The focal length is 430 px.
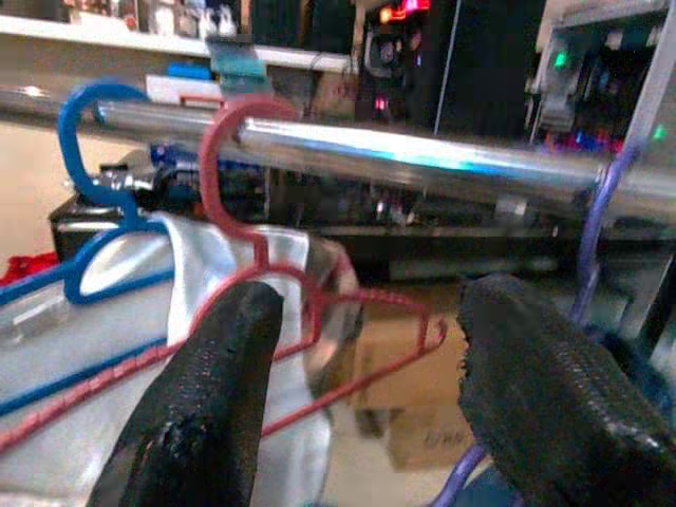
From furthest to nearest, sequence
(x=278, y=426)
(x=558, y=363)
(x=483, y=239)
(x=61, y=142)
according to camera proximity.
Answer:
(x=483, y=239) > (x=278, y=426) > (x=61, y=142) > (x=558, y=363)

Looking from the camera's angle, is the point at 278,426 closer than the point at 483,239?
Yes

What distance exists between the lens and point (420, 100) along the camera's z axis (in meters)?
0.817

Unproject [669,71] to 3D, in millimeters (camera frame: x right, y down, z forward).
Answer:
(674, -364, 866)

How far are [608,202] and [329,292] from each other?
0.609 ft

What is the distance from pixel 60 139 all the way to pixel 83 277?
0.078m

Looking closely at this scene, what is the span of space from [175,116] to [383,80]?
83.5cm

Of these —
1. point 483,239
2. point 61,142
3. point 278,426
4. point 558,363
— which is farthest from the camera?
point 483,239

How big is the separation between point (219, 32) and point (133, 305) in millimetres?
1024

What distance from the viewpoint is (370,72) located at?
3.177ft

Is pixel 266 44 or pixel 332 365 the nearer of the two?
pixel 332 365

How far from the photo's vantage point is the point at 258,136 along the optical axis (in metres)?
0.195

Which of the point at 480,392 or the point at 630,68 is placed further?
the point at 630,68

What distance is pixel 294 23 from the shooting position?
1068 mm

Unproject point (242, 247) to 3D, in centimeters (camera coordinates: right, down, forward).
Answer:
(-6.1, -0.2, 27.4)

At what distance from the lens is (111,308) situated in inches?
10.03

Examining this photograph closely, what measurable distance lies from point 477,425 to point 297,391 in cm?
25.4

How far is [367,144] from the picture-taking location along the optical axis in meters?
0.179

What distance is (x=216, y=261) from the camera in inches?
10.45

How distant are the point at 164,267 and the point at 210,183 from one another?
91mm

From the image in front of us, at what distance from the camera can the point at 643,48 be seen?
935 mm

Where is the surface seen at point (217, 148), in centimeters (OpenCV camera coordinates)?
(-5.5, -4.7, 19.6)

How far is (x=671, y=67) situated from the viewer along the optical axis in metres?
0.865
